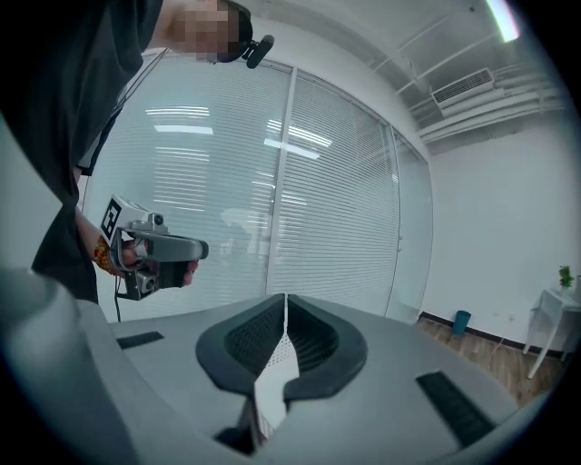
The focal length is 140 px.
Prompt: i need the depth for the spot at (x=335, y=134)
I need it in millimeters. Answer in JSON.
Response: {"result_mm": 787}

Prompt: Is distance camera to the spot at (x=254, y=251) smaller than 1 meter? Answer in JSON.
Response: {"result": true}

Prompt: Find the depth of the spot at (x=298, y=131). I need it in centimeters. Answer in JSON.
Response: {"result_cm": 69.2}

